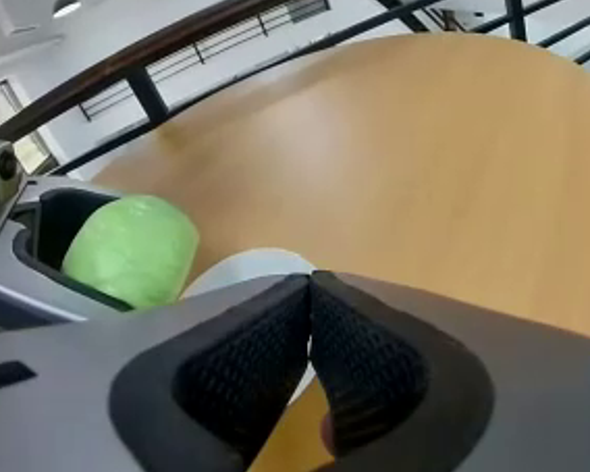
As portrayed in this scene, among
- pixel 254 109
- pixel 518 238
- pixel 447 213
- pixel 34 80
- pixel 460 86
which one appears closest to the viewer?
pixel 518 238

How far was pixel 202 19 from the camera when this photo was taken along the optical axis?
0.714m

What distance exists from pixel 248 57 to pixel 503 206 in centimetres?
616.7

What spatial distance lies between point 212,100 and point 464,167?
0.721m

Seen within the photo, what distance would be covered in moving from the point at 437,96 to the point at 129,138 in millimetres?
918

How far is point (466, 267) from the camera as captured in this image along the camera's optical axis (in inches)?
8.85

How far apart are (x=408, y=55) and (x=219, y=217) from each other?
1.516ft

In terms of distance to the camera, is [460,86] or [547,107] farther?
[460,86]

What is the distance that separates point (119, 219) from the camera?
18.0cm

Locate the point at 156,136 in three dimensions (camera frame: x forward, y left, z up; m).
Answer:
(0.761, 0.366, 0.239)

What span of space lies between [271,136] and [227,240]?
0.219 m

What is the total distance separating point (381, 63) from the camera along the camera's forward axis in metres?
0.530

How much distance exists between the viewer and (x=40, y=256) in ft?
0.629

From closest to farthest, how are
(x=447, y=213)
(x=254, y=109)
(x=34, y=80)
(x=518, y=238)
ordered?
(x=518, y=238) < (x=447, y=213) < (x=254, y=109) < (x=34, y=80)

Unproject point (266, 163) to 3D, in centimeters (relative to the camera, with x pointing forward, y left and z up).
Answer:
(44.2, 4.1, 10.1)

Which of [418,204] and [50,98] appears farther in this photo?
[50,98]

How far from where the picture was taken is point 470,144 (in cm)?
29.6

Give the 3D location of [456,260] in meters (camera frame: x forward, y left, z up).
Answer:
(0.232, -0.121, -0.025)

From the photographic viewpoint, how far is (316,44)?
0.822m

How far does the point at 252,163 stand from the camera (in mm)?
460

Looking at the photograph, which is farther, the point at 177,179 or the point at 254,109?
the point at 254,109

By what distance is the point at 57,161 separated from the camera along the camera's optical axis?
563.1 cm

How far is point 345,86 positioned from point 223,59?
5.964m
